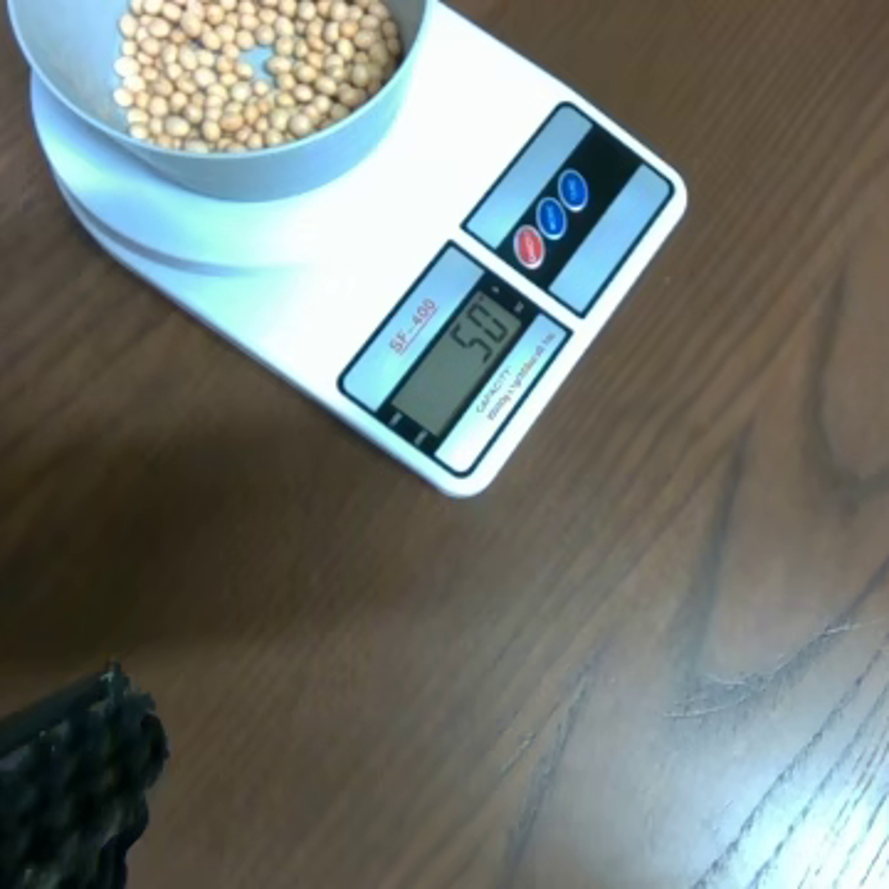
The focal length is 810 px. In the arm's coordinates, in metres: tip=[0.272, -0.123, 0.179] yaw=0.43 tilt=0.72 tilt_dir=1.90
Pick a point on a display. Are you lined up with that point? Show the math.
Display: at (477, 337)
Spot straight below the gripper: (493, 683)
Offset right in the picture ~ -0.009 m
Offset up in the picture ~ 0.117 m
Picture right, in the arm's axes = (cos(yaw), sin(yaw)) = (cos(0.43), sin(0.43)) = (0.909, 0.417)
Picture up, in the arm's axes = (-sin(yaw), cos(yaw)) = (-0.417, 0.909)
Move = offset right * picture right + offset up * picture up = -0.009 * (0.909, 0.417) + 0.117 * (-0.417, 0.909) = (-0.057, 0.103) m
Goal = tip + move = (0.272, -0.123) + (-0.057, 0.103) = (0.215, -0.020) m
Length of the move = sqrt((-0.057)**2 + 0.103**2) = 0.118 m
Lined up (within 0.02 m)? 0.118 >= 0.02, so no
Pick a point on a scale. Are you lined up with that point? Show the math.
Scale: at (418, 285)
Spot straight below the gripper: (493, 683)
Offset right in the picture ~ -0.030 m
Offset up in the picture ~ 0.135 m
Picture right, in the arm's axes = (cos(yaw), sin(yaw)) = (cos(0.43), sin(0.43)) = (0.909, 0.417)
Picture up, in the arm's axes = (-sin(yaw), cos(yaw)) = (-0.417, 0.909)
Move = offset right * picture right + offset up * picture up = -0.030 * (0.909, 0.417) + 0.135 * (-0.417, 0.909) = (-0.084, 0.110) m
Goal = tip + move = (0.272, -0.123) + (-0.084, 0.110) = (0.188, -0.013) m
Length of the move = sqrt((-0.084)**2 + 0.110**2) = 0.138 m
Lined up (within 0.02 m)? 0.138 >= 0.02, so no
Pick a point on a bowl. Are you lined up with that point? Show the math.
Bowl: at (225, 176)
Spot straight below the gripper: (493, 683)
Offset right in the picture ~ -0.082 m
Offset up in the picture ~ 0.142 m
Picture right, in the arm's axes = (cos(yaw), sin(yaw)) = (cos(0.43), sin(0.43)) = (0.909, 0.417)
Picture up, in the arm's axes = (-sin(yaw), cos(yaw)) = (-0.417, 0.909)
Move = offset right * picture right + offset up * picture up = -0.082 * (0.909, 0.417) + 0.142 * (-0.417, 0.909) = (-0.134, 0.095) m
Goal = tip + move = (0.272, -0.123) + (-0.134, 0.095) = (0.138, -0.028) m
Length of the move = sqrt((-0.134)**2 + 0.095**2) = 0.164 m
Lined up (within 0.02 m)? 0.164 >= 0.02, so no
